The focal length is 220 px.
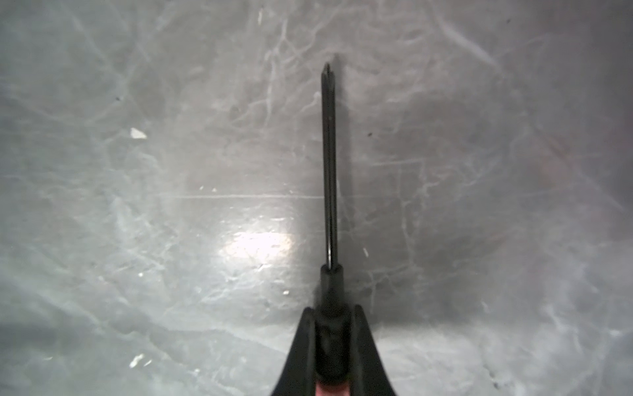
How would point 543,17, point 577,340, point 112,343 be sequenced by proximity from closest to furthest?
point 543,17
point 577,340
point 112,343

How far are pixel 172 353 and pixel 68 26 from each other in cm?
13.6

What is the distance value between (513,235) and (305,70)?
0.096 meters

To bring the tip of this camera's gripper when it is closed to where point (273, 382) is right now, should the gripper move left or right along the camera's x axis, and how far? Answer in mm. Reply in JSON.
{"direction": "left", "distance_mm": 26}

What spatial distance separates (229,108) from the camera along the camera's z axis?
81mm

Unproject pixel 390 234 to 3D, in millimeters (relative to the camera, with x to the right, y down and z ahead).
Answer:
(26, 15, 88)

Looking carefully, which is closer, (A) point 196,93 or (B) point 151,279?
(A) point 196,93

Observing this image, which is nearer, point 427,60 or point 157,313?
point 427,60

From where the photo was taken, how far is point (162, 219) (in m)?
0.094

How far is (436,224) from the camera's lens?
86mm

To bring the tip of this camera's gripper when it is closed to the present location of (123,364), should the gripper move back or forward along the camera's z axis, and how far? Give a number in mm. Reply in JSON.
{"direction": "forward", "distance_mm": 22}

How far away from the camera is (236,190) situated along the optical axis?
8.8 centimetres

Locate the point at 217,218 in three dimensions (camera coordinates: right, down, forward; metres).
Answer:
(-0.044, 0.009, 0.092)

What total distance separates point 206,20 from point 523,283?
5.87 inches

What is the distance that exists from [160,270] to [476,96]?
0.468 ft

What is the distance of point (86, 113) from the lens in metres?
0.086

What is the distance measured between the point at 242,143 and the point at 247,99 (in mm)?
15

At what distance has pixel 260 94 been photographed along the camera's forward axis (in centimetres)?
7.9

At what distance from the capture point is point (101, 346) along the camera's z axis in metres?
0.115

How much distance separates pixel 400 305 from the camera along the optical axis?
0.095m

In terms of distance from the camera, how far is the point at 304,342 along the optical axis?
0.073 meters

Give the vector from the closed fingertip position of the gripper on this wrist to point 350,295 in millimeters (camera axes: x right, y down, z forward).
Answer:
(11, -10, 0)

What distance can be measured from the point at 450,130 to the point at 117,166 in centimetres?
12.9

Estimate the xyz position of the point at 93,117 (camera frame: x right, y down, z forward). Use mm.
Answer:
(-90, -28, 86)

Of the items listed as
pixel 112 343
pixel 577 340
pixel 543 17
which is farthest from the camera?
pixel 112 343

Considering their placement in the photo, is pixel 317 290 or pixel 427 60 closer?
pixel 427 60

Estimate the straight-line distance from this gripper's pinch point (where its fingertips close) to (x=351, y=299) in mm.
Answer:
14
